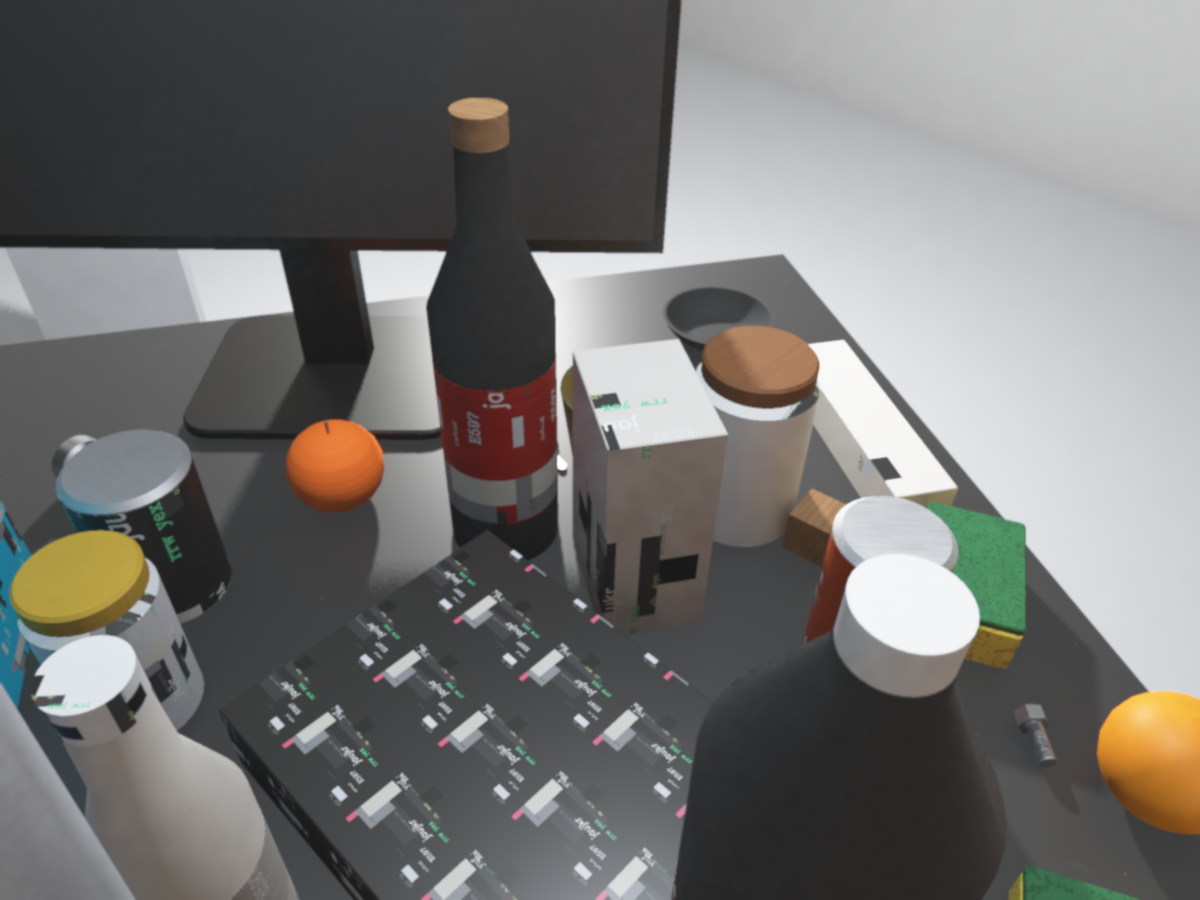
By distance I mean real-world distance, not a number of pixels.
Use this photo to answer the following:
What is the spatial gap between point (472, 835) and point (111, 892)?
0.273 metres

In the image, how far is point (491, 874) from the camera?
1.381 feet

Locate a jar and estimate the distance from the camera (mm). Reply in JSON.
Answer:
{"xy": [107, 603], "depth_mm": 455}

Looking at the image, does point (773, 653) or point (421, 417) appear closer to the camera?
point (773, 653)

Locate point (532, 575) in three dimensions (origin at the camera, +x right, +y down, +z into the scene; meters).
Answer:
(-0.041, 0.076, 0.559)

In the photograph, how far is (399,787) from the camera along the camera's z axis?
1.484ft

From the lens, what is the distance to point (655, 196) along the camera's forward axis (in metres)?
0.687

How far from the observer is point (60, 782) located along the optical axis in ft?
0.565

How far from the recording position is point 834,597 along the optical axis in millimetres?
508

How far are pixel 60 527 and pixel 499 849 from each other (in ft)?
1.394

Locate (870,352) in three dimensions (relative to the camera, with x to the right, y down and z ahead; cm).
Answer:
(73.2, -26.4, 249.2)

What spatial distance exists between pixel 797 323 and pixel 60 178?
0.620 metres

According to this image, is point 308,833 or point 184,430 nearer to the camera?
point 308,833

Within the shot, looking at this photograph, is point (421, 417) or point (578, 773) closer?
point (578, 773)

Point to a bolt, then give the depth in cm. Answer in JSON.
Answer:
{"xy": [1036, 732], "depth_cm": 53.1}

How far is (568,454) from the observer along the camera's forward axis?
72.5 cm

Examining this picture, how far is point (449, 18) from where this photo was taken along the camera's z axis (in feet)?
1.980

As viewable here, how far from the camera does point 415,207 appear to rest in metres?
0.690

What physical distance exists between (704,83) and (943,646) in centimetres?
420.6
